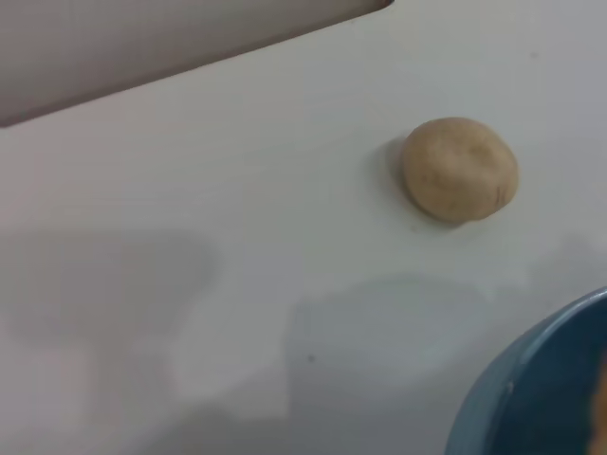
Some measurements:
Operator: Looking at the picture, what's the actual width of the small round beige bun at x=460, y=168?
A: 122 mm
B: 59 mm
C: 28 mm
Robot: B
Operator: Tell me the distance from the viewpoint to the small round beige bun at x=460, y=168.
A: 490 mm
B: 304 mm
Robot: B
